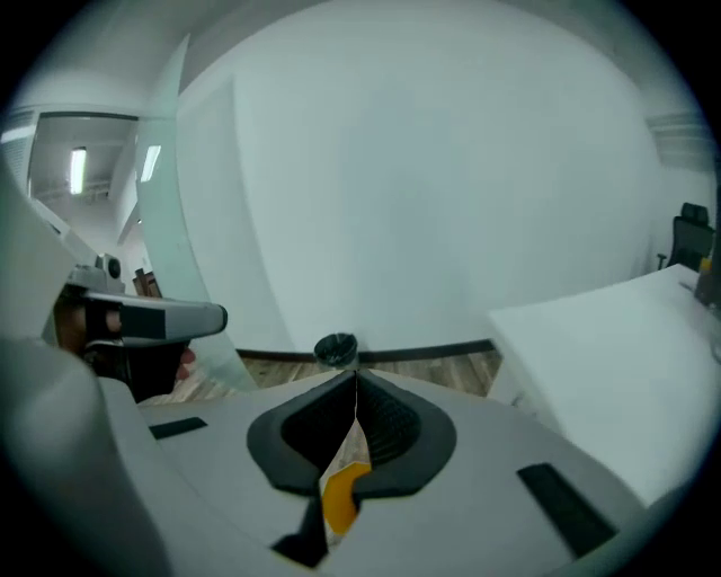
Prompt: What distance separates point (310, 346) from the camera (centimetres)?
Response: 112.4cm.

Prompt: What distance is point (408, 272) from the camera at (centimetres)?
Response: 84.6cm.

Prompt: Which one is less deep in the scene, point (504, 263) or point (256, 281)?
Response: Point (504, 263).

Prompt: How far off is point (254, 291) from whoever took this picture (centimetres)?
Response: 103.3cm.

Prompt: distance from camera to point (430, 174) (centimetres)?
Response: 66.2cm.

